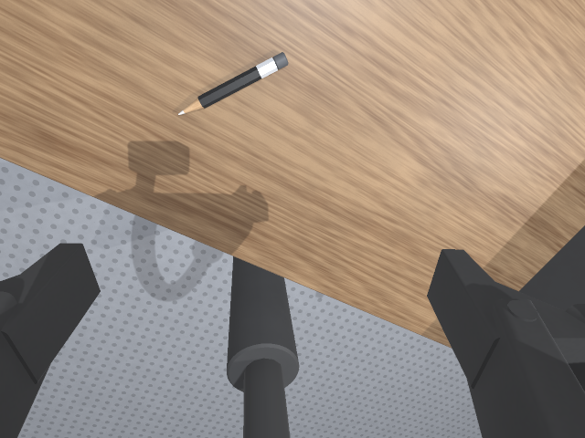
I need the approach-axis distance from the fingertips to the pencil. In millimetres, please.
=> Roughly 235 mm
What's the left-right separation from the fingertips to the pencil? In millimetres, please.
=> Left: 37 mm
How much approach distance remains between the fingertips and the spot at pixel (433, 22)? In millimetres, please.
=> Roughly 269 mm
